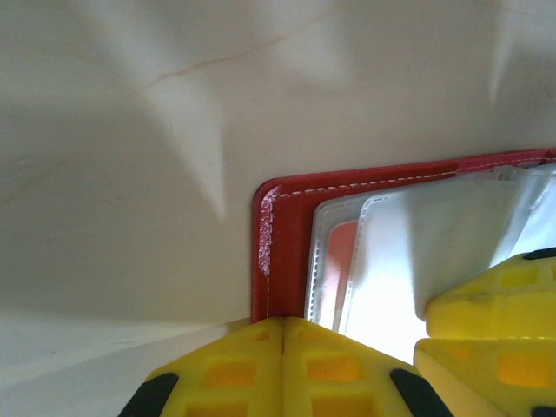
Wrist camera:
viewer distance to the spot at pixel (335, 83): 7 centimeters
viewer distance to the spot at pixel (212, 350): 7 centimeters
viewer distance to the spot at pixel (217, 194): 7 centimeters
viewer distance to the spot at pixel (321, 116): 7 centimeters
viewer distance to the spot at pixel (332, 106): 7 centimeters
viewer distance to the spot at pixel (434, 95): 8 centimeters
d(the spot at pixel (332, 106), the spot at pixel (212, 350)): 6 centimeters
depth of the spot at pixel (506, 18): 8 centimeters
